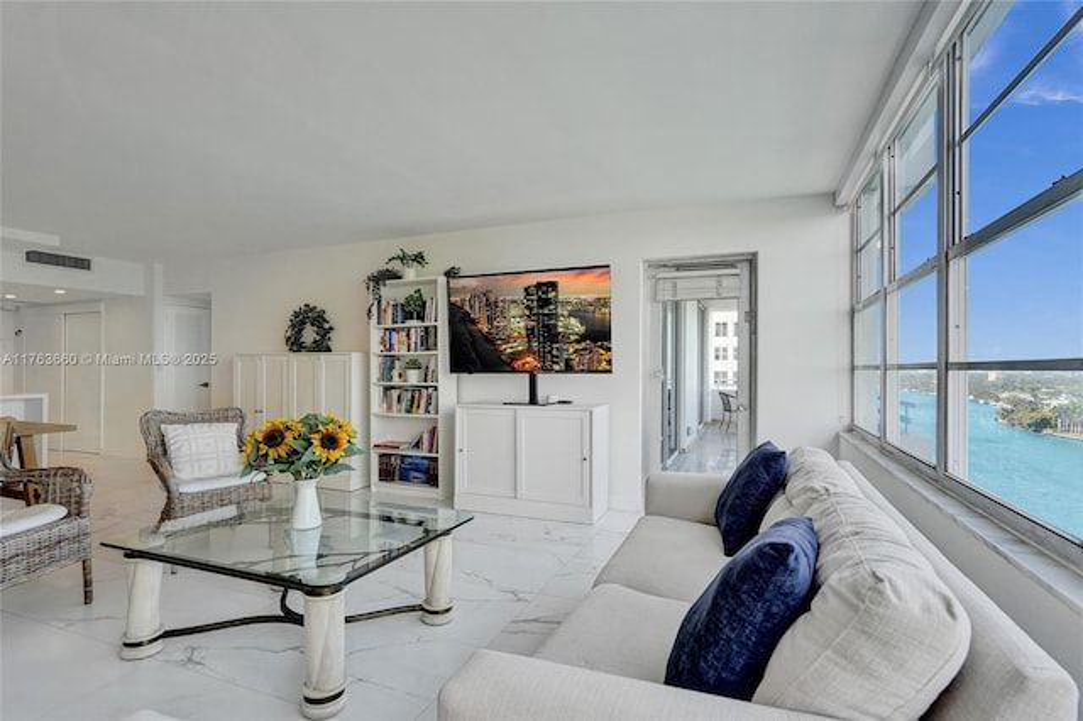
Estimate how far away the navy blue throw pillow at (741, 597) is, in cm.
105.3
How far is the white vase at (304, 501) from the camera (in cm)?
243.2
